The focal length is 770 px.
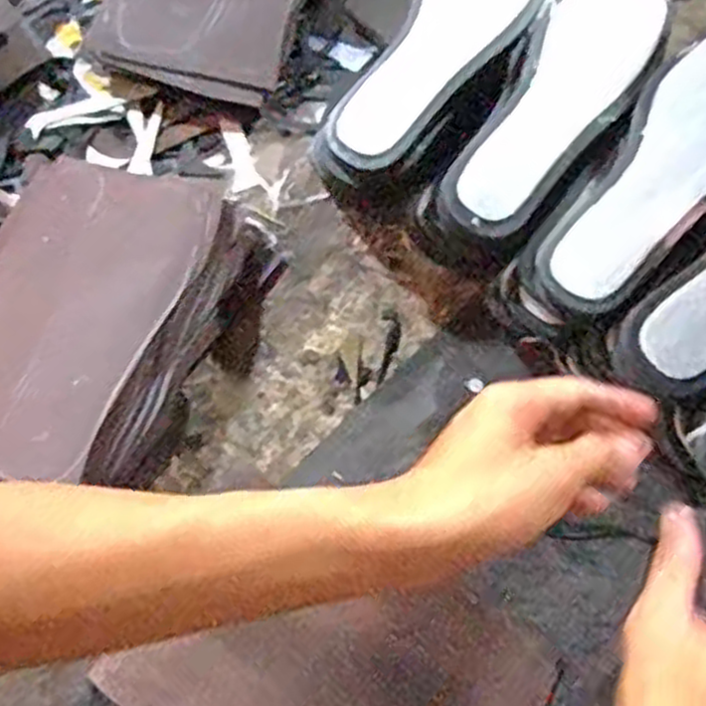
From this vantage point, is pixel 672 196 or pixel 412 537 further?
pixel 672 196

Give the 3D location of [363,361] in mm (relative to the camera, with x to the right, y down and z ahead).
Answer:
(8, 6, 625)

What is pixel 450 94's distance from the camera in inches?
21.30

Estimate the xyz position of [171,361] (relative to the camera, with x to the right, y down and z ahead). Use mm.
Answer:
(-134, 5, 574)

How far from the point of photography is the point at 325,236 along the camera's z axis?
657 mm

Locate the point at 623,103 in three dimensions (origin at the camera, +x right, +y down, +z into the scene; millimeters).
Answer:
(192, -177, 540)

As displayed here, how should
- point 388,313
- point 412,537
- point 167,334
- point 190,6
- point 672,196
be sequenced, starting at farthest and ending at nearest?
point 190,6 > point 388,313 > point 167,334 > point 672,196 > point 412,537

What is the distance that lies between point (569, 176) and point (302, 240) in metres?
0.23

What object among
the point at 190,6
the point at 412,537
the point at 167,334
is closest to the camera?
the point at 412,537

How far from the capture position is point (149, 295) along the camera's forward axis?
1.860ft

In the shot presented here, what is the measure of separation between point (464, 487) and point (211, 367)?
33.0cm

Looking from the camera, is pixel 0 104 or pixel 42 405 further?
pixel 0 104

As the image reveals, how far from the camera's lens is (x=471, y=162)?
538 millimetres

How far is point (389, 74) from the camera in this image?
1.790 feet

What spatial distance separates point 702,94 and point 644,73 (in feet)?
0.15

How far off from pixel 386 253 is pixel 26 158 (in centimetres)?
36.4

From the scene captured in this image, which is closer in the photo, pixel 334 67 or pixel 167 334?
pixel 167 334

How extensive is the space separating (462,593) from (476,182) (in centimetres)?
28.8

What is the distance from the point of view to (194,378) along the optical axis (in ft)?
2.02

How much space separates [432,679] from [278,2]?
0.59 m

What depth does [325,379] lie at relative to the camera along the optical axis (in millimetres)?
621

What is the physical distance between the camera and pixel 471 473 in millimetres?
338

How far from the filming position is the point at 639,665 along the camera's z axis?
1.082 feet
